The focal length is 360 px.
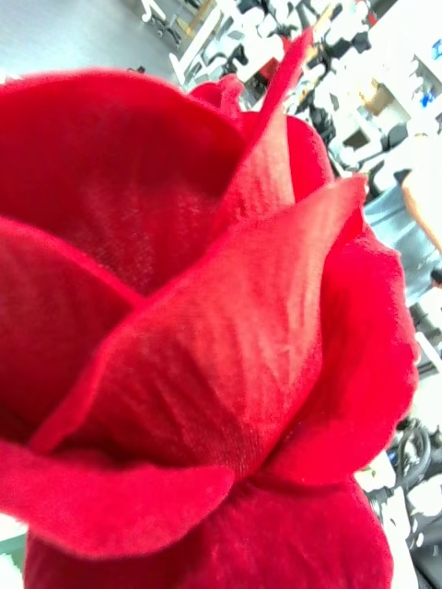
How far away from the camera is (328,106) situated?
1770 mm

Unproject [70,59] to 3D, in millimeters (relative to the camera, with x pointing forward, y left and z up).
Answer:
(2501, 1041, 1653)

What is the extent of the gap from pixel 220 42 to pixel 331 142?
1.216 meters

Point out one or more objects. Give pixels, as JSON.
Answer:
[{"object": "red flower", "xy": [212, 303]}]

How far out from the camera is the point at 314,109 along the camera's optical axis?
5.884 feet

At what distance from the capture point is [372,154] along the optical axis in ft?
6.682

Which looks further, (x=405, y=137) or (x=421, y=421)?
(x=405, y=137)

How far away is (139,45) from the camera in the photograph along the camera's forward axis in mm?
3418

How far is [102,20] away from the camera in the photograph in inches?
123.88

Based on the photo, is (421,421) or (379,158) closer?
(421,421)

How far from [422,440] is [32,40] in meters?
3.014

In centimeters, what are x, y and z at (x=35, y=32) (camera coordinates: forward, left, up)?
(236.3, 121.5, 173.8)

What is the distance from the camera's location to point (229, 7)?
7.894ft

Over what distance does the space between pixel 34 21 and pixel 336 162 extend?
223.2 centimetres

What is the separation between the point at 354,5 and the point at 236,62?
1.697 metres

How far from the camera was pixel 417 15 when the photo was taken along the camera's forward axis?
12.129ft

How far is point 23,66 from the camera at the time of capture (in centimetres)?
211.3
